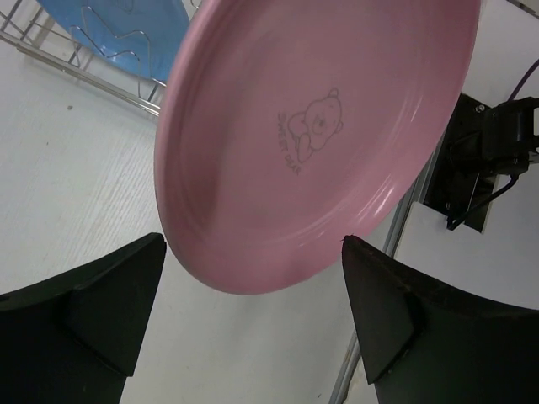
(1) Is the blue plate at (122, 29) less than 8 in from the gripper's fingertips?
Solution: no
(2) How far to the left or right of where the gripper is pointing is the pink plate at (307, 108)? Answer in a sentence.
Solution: I'd say 1.1 in to the right.
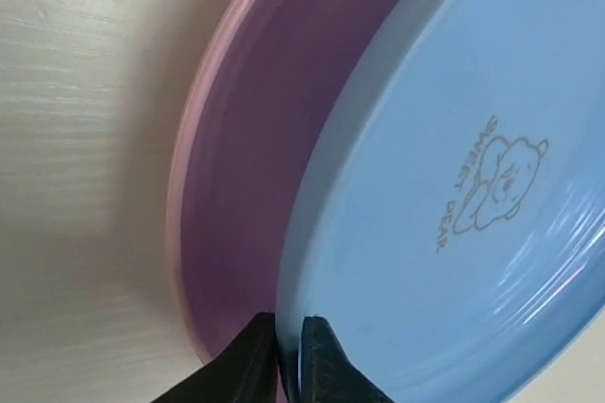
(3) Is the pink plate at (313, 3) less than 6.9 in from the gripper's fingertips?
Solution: yes
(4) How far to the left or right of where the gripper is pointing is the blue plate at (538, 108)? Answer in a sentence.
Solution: I'd say 3.0 in to the right.
